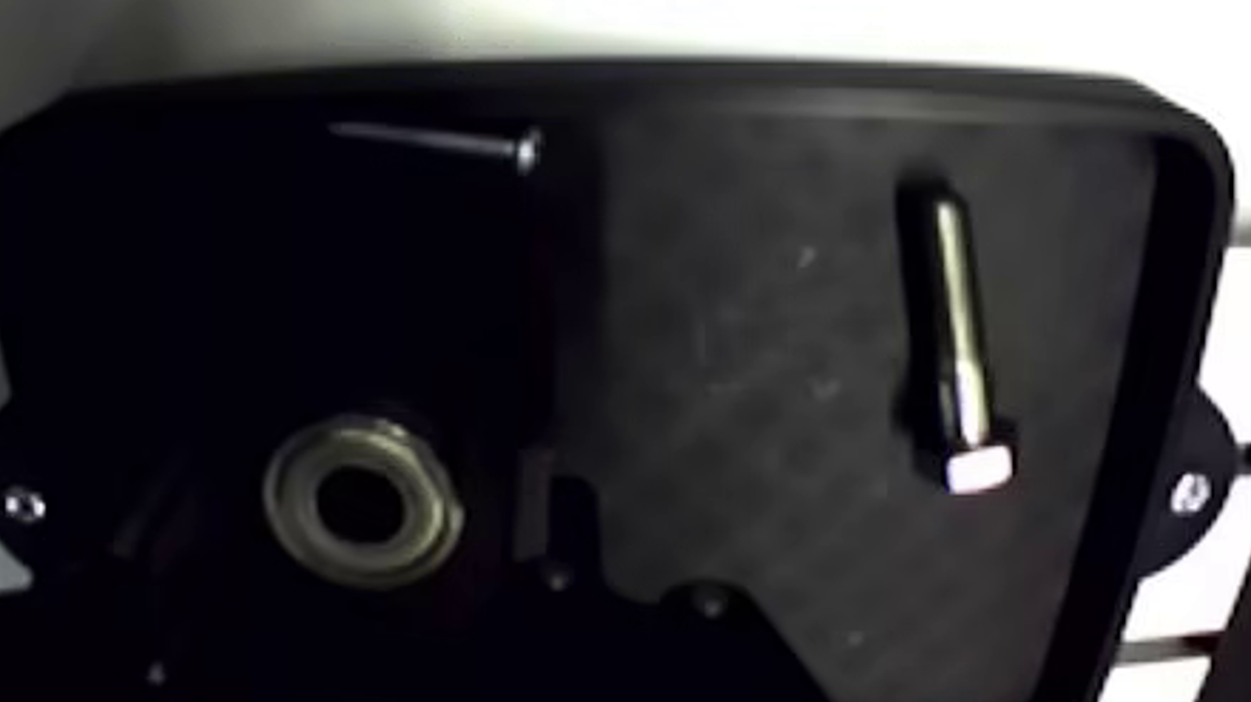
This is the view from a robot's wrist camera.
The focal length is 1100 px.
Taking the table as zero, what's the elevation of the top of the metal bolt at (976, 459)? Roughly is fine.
23mm
